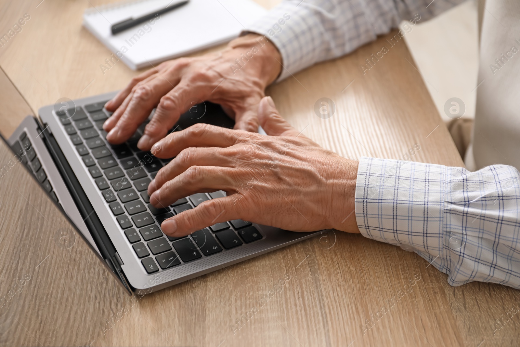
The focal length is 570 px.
1. The laptop at (x=124, y=196): how wide? Round it. Say it as you would aloud.
twenty-six centimetres
2. Looking at the shirt cuff at (x=403, y=206), how wide is it? Round it. Say it as you would aloud.
fourteen centimetres
